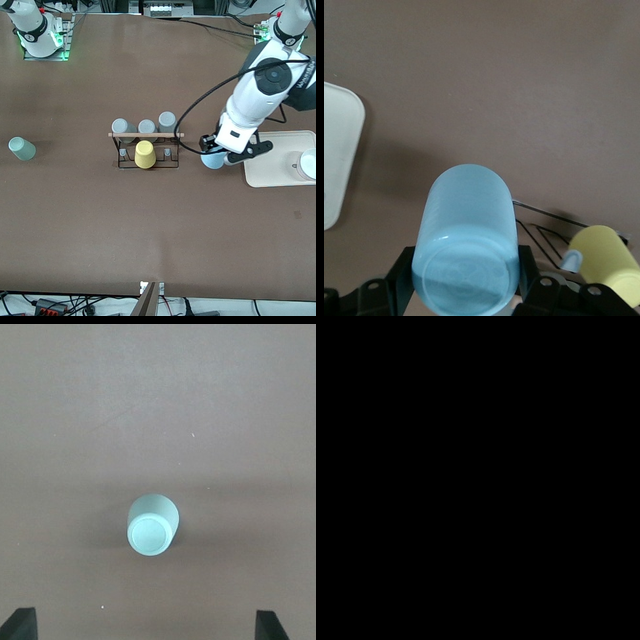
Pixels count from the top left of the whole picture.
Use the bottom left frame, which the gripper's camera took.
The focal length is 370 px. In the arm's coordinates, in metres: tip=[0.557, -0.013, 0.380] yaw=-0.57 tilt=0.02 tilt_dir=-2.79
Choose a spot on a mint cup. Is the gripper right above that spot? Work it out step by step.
Mint cup: at (152, 525)
Going straight down, the gripper lands at: (168, 490)
Offset right in the image: about -0.018 m
Offset up in the image: about -0.032 m
Image right, in the arm's axes = (cos(yaw), sin(yaw)) = (cos(-0.57), sin(-0.57)) = (0.842, -0.540)
Image up, in the arm's axes = (-sin(yaw), cos(yaw)) = (0.540, 0.842)
Move = offset right * image right + offset up * image up = -0.018 * (0.842, -0.540) + (-0.032) * (0.540, 0.842) = (-0.032, -0.017) m
Target = tip + move = (0.557, -0.013) + (-0.032, -0.017) = (0.525, -0.030) m
Distance to move = sqrt((-0.032)^2 + (-0.017)^2) = 0.036 m
Lined up (within 0.02 m)? 0.036 >= 0.02, so no
